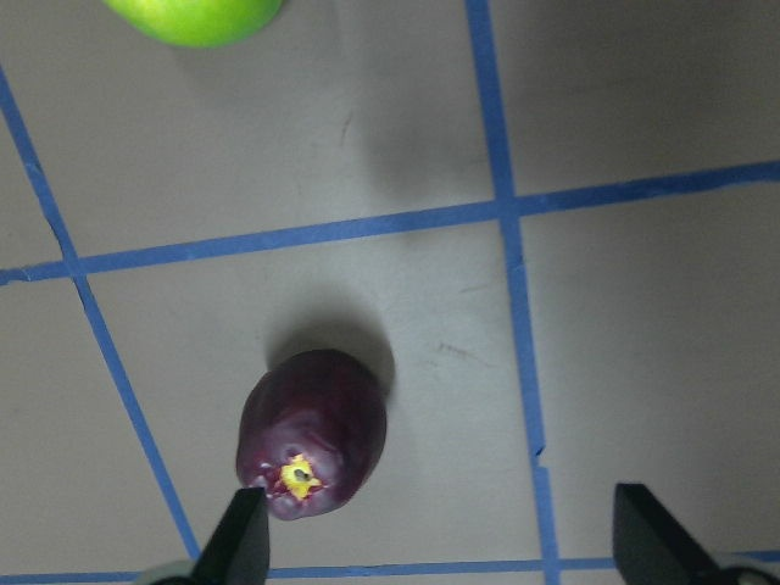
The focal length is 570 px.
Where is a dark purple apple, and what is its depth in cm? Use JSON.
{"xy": [312, 432], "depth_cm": 25.2}
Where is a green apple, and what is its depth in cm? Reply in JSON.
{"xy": [188, 23], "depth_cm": 20.2}
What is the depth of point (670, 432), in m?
0.308
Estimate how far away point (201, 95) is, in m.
0.268
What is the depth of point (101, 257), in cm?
30.9
